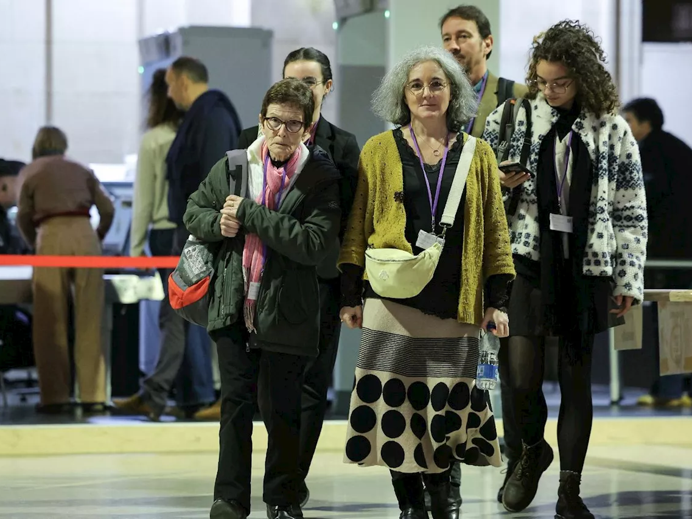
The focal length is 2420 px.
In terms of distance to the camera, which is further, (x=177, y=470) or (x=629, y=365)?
(x=629, y=365)

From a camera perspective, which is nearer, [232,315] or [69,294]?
[232,315]

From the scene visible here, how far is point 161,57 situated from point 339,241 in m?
4.72

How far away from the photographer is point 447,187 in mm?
7518

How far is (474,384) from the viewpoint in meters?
7.65

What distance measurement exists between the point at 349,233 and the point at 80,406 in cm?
561

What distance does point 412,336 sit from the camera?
7.48 metres

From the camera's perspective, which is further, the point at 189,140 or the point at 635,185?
the point at 189,140

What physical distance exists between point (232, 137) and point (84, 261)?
1.05 metres

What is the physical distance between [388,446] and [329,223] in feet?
2.43

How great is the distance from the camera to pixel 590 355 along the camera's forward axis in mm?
8379

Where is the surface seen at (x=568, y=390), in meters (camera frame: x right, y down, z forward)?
(0.78, 0.46, 8.42)

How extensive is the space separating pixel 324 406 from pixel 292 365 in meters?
1.02

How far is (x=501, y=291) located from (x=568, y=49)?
1.10 metres

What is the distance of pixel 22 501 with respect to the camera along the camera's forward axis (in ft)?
30.5

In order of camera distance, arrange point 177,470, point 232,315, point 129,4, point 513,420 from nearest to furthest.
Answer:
point 232,315, point 513,420, point 177,470, point 129,4

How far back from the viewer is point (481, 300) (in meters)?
7.58

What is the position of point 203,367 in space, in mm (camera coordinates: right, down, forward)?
(-786, 594, 13340)

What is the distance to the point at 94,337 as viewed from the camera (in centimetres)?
1312

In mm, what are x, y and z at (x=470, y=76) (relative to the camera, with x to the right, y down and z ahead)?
(484, -712, 9428)

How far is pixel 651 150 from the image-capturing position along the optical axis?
47.9ft

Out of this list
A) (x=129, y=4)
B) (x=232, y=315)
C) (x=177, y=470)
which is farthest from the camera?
(x=129, y=4)

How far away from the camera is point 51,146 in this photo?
13054mm
